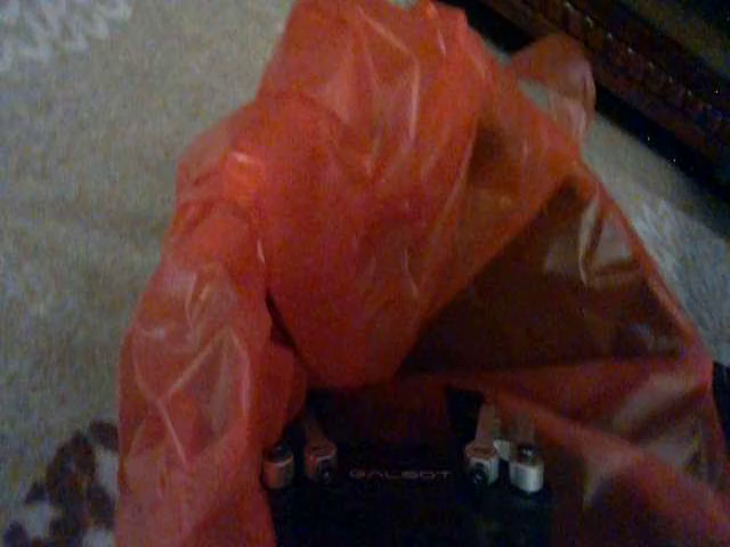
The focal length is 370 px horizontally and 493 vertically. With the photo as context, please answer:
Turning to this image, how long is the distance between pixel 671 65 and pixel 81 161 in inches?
32.63

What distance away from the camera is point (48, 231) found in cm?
35.5

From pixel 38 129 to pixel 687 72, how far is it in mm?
889

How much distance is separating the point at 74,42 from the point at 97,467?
0.36m

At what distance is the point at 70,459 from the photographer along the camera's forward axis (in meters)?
0.30

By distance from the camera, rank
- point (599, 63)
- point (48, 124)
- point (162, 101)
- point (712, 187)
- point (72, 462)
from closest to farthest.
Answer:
point (72, 462) < point (48, 124) < point (162, 101) < point (599, 63) < point (712, 187)

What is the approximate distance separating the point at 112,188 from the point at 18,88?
0.12 meters

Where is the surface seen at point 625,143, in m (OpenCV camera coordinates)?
(0.512, -0.202, 0.738)

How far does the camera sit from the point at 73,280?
1.143 feet

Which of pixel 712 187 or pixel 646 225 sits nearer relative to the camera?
pixel 646 225

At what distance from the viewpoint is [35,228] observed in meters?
0.35

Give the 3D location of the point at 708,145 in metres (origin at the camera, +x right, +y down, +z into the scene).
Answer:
(0.597, -0.174, 0.651)

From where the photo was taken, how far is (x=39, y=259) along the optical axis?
0.34 meters

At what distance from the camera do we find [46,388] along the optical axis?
315mm

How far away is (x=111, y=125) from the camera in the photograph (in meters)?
0.41

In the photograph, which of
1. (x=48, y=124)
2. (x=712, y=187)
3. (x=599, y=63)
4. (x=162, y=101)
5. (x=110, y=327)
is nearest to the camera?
(x=110, y=327)

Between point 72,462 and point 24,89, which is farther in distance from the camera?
point 24,89

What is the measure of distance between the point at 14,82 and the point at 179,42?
0.561 ft

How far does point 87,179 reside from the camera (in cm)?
38.2

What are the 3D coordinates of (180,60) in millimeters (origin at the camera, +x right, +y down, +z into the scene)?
(-240, -205, 466)

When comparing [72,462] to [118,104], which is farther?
[118,104]

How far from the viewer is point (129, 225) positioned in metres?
0.38

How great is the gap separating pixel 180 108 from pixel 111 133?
0.252 ft
